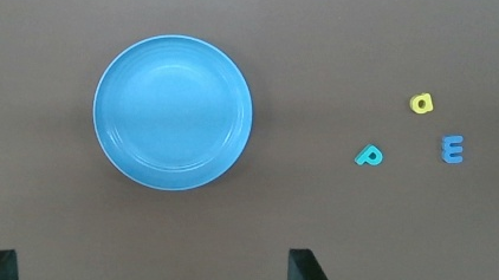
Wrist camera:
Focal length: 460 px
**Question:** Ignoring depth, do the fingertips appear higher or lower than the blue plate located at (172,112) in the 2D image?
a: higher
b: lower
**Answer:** b

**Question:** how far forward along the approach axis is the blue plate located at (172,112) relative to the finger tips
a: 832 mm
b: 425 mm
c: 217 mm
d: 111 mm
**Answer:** b

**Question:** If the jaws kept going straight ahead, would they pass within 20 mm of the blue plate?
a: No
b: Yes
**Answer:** b

